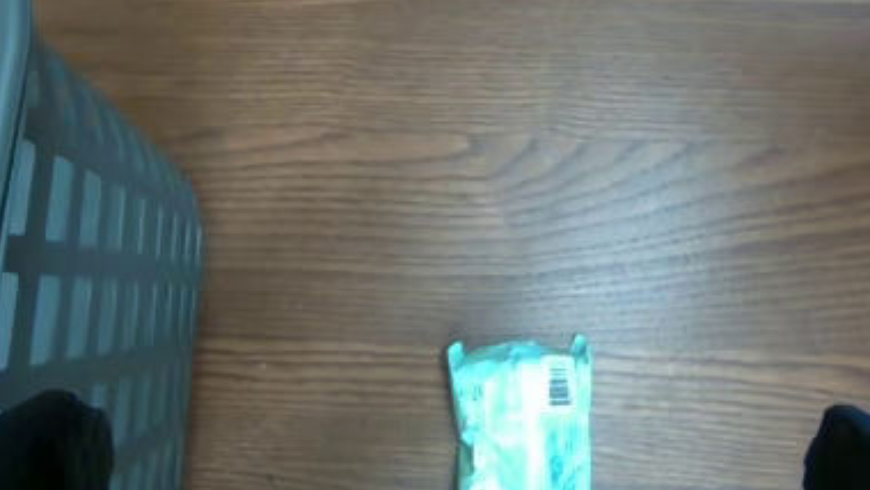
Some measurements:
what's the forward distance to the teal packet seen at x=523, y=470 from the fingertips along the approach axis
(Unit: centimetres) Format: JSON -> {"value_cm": 20.6}
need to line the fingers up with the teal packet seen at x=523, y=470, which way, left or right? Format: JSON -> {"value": "right"}
